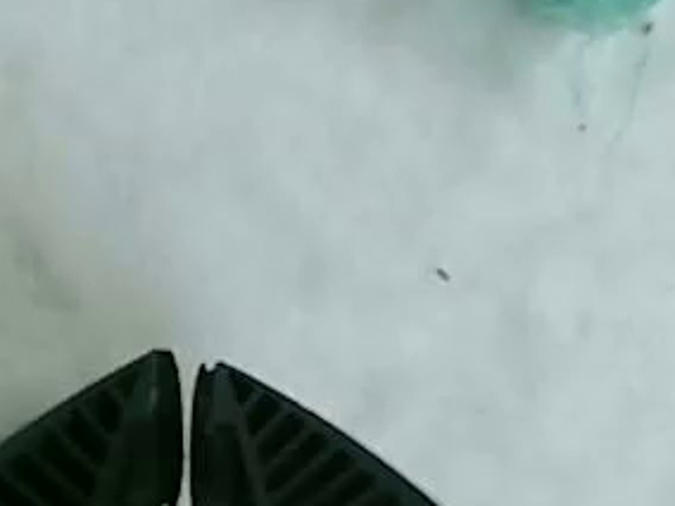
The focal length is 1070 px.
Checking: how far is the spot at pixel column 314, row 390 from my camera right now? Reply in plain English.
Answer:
I'd say 0.172 m.
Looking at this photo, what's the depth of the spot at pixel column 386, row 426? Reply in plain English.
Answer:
That's 0.175 m.
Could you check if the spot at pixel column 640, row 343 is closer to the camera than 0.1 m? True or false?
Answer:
false
